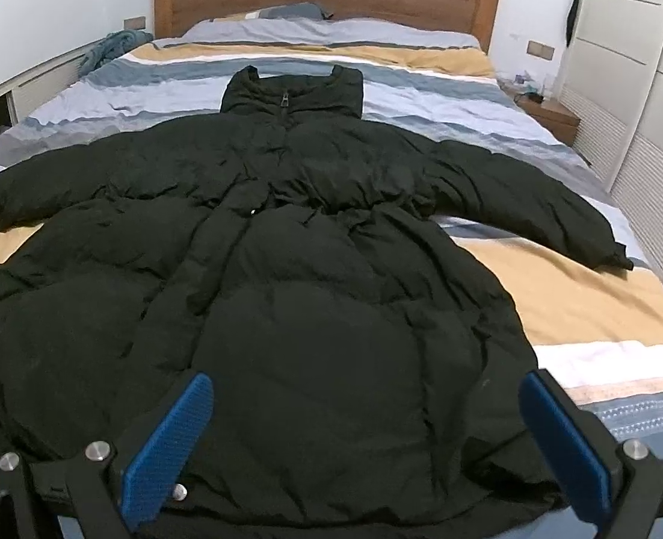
Q: What's the spatial distance between the spot at pixel x=651, y=215 and the nightstand @ x=549, y=114, in centimeters? Number only.
A: 71.7
Q: What distance is there between the spot at pixel x=520, y=535 and the spot at pixel x=389, y=237, in centimeters? Number only.
A: 29.5
Q: I want to know how far the spot at pixel x=360, y=504 is from the camera. (Unit: centimeters) Number only.
A: 18.6
